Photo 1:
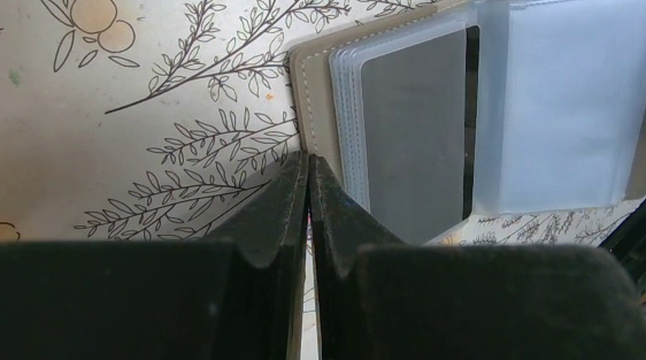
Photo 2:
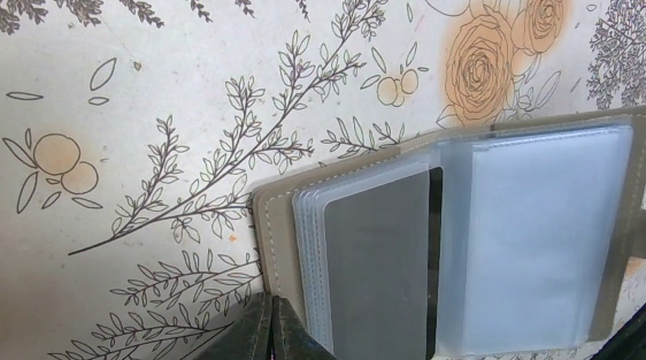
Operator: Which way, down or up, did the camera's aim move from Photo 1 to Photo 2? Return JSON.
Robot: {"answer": "up"}
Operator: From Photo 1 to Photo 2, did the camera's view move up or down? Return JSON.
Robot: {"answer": "up"}
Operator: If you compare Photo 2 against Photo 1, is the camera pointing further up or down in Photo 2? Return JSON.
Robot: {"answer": "up"}
